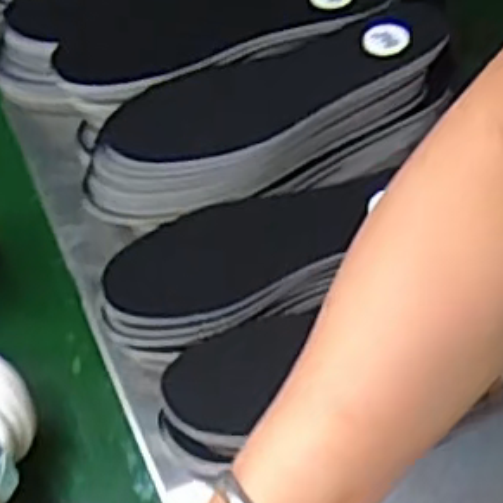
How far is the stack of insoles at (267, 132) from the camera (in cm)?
61.5
